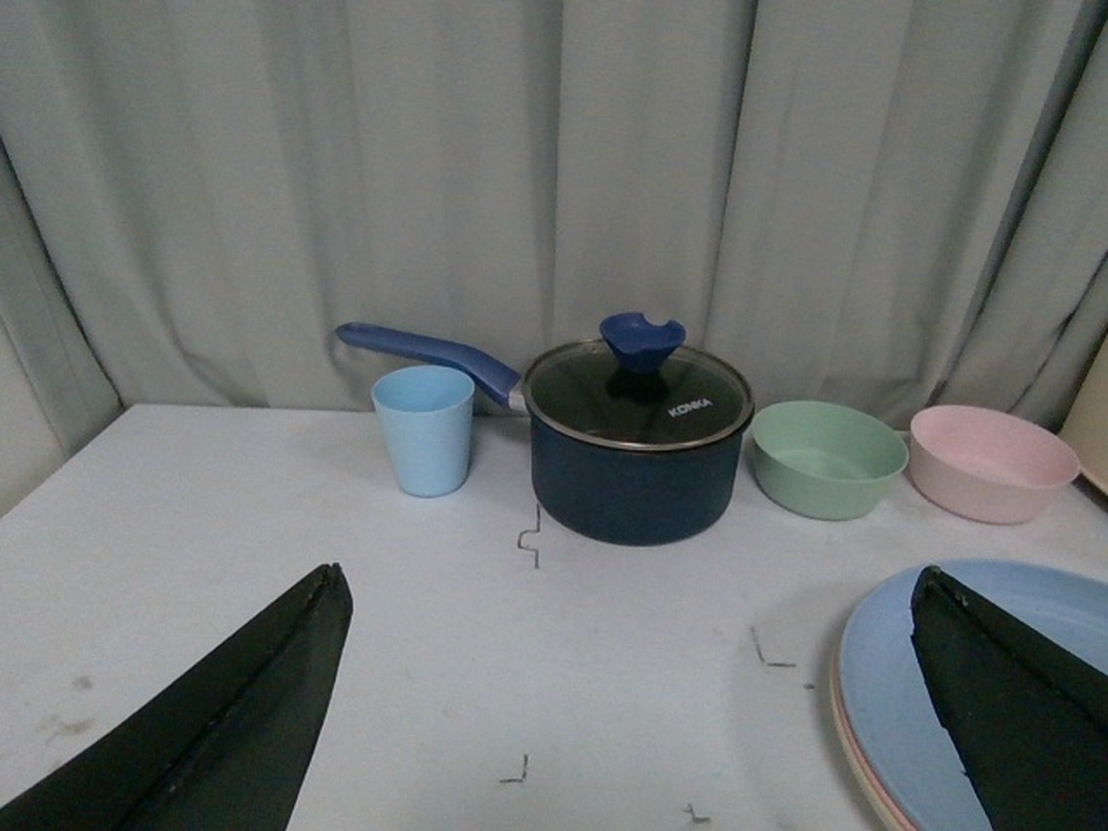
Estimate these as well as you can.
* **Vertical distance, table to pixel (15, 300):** 14 centimeters.
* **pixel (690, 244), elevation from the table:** 18 centimeters.
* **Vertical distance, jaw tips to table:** 26 centimeters.
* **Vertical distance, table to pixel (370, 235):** 18 centimeters.
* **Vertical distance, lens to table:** 33 centimeters.
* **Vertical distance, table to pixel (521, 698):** 0 centimeters.
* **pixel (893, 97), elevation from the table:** 29 centimeters.
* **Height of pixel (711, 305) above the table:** 13 centimeters.
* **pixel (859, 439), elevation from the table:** 3 centimeters.
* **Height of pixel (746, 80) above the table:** 30 centimeters.
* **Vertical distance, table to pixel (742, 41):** 32 centimeters.
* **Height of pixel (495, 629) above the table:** 0 centimeters.
